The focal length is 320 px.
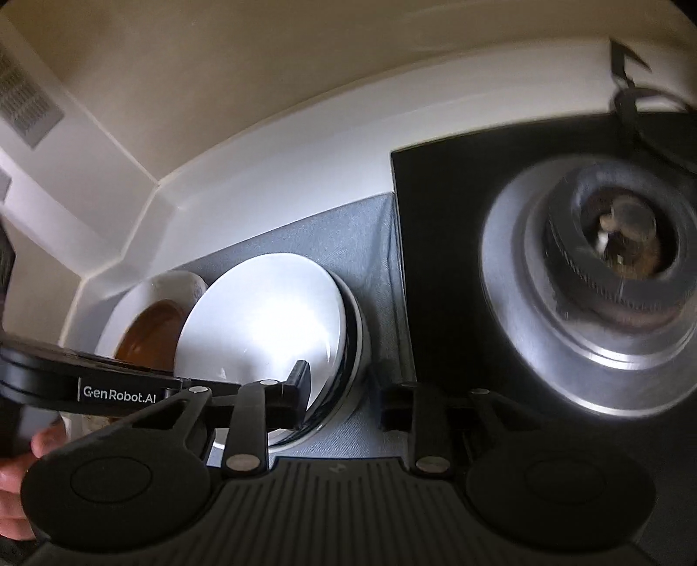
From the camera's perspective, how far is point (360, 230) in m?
0.261

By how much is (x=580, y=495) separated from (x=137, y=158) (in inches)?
22.08

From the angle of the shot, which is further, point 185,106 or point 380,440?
point 185,106

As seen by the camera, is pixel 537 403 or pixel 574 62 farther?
pixel 574 62

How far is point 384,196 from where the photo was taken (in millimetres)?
268

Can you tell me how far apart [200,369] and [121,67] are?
0.392 metres

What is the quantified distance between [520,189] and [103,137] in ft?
1.713

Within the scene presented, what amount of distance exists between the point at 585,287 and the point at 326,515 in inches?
6.62

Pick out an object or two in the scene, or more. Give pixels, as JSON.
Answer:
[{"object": "black glass hob", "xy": [436, 261]}]

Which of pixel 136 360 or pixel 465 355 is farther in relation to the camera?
pixel 136 360

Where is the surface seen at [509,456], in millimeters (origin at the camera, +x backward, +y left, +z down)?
(-55, -34, 34)

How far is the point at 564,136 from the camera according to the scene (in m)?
0.224

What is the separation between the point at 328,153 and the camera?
0.353 m

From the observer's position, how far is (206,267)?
0.328 meters

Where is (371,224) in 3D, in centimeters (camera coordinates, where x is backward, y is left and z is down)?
(-25.9, -2.3, -5.5)

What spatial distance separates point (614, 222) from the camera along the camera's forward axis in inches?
5.35

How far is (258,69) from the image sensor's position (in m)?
0.301

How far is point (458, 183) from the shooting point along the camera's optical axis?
0.819 ft
